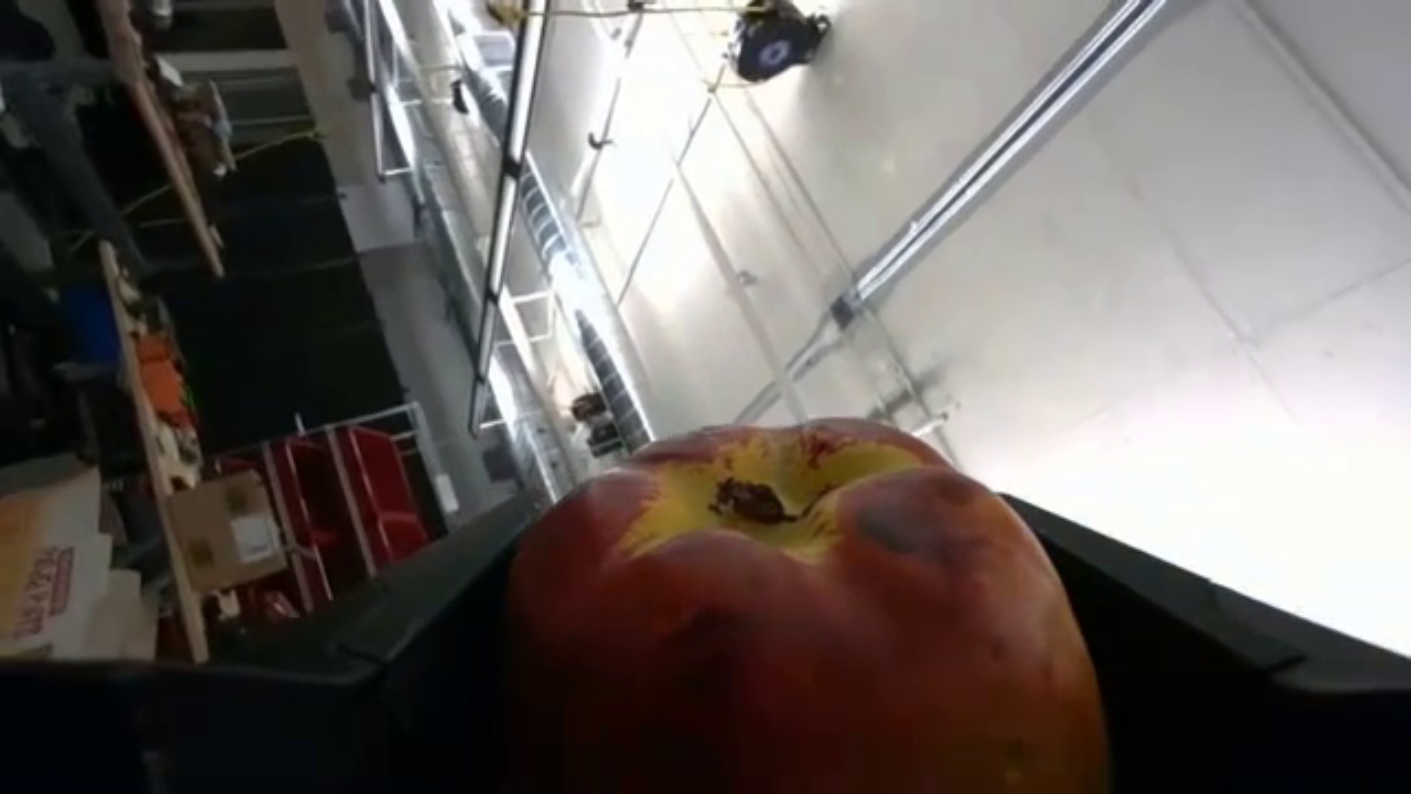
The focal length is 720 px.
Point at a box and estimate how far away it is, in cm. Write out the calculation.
Pixel: (223, 517)
Edge pixels: (210, 482), (244, 583)
Apparent size = sqrt((244 - 210)^2 + (583 - 482)^2) = 107 px
Real size ≈ 35.0 cm
Distance from the camera = focal length * real size / apparent size = 720 * 35.0 / 107 = 235.5 cm
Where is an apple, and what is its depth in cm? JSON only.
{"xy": [796, 629], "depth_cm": 6.3}
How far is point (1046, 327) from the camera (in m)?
2.301
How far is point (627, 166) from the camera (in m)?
4.084
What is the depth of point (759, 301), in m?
3.456
